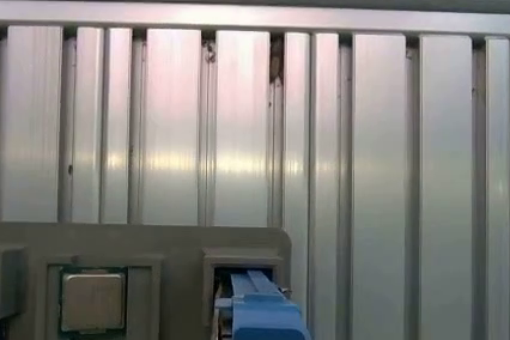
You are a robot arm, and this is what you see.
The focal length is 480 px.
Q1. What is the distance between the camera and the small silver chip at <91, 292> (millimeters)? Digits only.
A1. 251

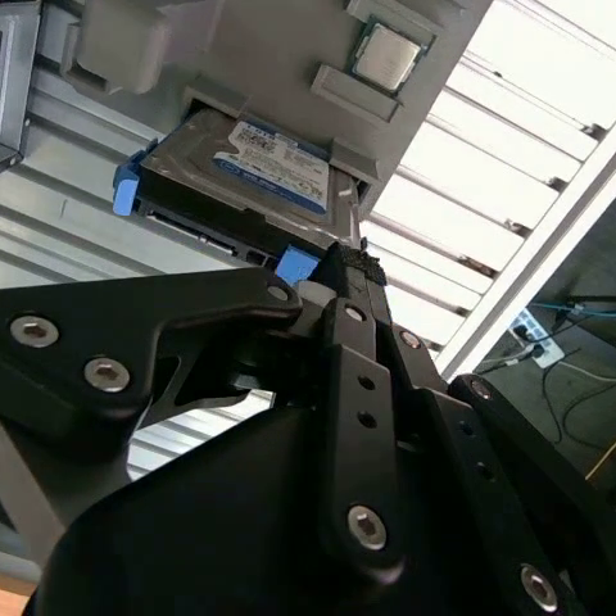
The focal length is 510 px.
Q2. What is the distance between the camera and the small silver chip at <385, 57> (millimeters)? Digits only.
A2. 303

